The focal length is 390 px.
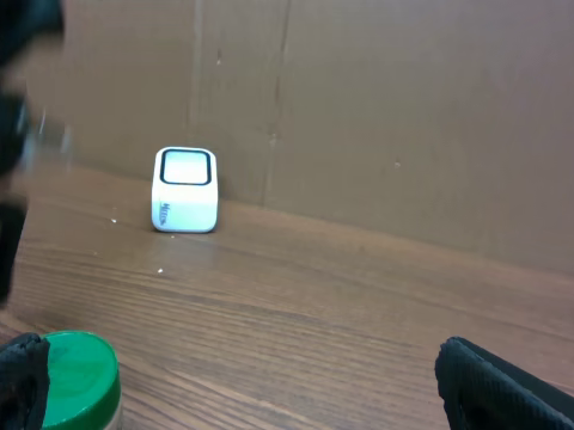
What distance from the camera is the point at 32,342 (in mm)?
84

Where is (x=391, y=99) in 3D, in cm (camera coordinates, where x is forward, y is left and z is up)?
(55.5, -14.4, 16.1)

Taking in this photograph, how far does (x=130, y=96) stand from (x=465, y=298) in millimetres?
596

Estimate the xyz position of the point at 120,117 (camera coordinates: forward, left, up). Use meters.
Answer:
(0.668, 0.299, 0.175)

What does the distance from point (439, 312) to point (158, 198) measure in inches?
14.63

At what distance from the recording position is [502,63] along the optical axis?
51.0 cm

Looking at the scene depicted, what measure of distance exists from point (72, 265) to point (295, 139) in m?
0.363

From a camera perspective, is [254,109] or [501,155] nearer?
[501,155]

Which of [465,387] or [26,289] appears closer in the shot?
[465,387]

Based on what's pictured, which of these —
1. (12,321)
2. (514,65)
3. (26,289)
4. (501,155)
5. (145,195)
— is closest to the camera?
(12,321)

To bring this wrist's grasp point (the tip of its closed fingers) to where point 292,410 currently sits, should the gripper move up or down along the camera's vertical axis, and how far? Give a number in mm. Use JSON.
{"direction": "down", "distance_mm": 118}

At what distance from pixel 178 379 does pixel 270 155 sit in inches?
15.62

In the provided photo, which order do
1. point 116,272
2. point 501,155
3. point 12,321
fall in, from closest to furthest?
point 12,321 → point 116,272 → point 501,155

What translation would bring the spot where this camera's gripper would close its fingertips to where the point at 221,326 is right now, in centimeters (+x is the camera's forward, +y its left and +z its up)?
(28.0, 5.6, -7.5)

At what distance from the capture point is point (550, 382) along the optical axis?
38.0 cm

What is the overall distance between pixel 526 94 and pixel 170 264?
0.496 meters

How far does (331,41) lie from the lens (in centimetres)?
54.5

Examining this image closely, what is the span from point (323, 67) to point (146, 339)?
43.0cm

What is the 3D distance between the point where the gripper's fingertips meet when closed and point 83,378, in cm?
14.9

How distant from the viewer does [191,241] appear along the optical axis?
514 millimetres

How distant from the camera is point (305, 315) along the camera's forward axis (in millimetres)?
411

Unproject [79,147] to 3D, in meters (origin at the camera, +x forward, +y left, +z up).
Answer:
(0.714, 0.401, 0.131)

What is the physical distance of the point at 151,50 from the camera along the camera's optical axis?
2.003ft

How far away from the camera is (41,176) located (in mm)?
643

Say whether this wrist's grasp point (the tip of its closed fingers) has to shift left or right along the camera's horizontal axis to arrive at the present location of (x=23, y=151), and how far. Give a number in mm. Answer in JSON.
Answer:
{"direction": "left", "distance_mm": 163}

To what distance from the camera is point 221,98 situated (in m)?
0.612

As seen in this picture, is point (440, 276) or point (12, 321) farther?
point (440, 276)
